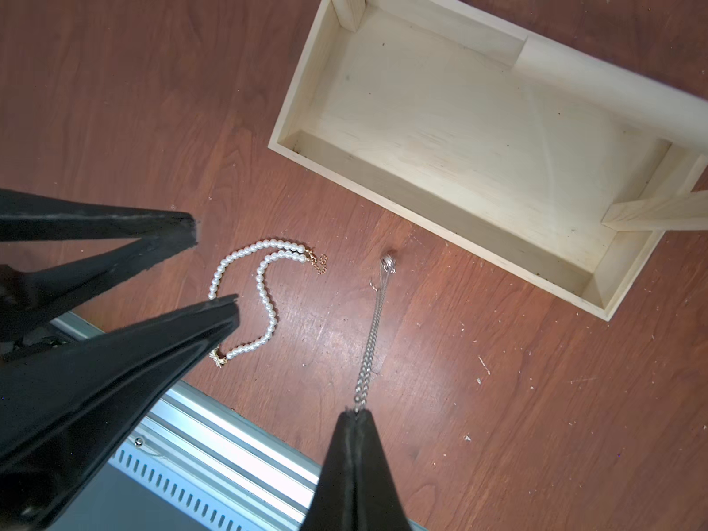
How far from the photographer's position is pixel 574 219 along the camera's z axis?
0.253 metres

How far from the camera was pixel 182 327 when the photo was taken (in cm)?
10.5

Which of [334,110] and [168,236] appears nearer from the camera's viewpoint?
[168,236]

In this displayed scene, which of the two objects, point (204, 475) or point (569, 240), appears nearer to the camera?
point (569, 240)

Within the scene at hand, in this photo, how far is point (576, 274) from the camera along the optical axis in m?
0.259

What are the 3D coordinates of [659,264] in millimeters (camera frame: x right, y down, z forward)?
(263, -1, 253)

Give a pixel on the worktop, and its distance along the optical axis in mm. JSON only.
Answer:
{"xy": [500, 391], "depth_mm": 286}

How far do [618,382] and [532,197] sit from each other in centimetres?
17.8

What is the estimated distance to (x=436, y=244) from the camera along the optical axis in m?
0.276

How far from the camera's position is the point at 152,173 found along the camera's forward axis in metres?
0.312

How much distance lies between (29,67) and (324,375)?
438mm

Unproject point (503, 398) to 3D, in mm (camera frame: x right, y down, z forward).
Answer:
(144, 119, 287)

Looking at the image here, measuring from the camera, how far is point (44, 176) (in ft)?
1.090

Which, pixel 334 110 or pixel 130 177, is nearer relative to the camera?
pixel 334 110

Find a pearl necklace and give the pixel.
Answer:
(266, 299)

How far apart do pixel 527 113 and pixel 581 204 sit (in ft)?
0.280

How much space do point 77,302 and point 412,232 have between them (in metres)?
0.232

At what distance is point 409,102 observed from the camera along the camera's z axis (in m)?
0.262

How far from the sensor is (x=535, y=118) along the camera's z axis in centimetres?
24.7
